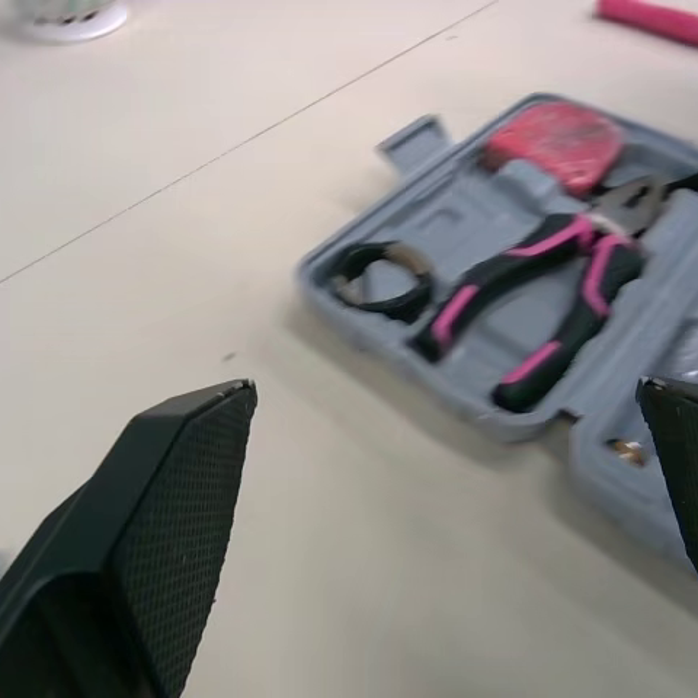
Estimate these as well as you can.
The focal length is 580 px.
Would a 94 millimetres slot accommodate the black tape roll widthwise?
Yes.
Depth estimate for the tool case, please. A rough figure will do. Don't use digits.
Two hundred eighty-one millimetres.
